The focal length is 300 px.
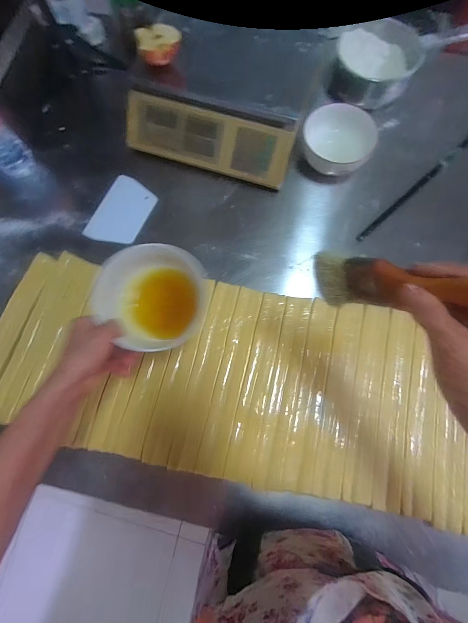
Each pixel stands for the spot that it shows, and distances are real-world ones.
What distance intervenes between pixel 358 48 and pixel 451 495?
859 millimetres

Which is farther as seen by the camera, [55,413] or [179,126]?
[179,126]

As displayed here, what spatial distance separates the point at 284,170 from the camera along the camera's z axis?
0.591m

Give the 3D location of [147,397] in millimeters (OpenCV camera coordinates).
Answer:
(-148, 146, 510)

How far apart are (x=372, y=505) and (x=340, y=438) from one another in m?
0.100

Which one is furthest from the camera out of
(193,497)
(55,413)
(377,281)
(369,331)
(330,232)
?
(330,232)

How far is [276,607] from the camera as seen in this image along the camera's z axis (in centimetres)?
23.0

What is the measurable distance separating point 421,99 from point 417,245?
398 mm

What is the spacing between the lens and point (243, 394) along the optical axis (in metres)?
0.514

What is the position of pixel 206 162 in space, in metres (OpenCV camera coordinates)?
(-0.057, -0.306, 0.609)

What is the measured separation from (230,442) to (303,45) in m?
0.738

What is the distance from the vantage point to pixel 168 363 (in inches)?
20.66

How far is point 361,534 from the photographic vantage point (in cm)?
46.3

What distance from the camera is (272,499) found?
18.76 inches

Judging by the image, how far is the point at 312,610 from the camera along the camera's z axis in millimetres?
200

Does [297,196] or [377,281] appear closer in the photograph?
[377,281]

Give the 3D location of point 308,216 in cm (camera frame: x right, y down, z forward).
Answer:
(15.1, -19.4, 61.2)

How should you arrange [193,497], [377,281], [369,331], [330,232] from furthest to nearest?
[330,232]
[369,331]
[193,497]
[377,281]

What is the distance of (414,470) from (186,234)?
0.564m

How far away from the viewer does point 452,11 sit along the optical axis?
5.508 ft

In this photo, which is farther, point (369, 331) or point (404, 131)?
point (404, 131)

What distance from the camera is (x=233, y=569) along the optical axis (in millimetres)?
432

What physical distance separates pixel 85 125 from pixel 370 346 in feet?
2.605
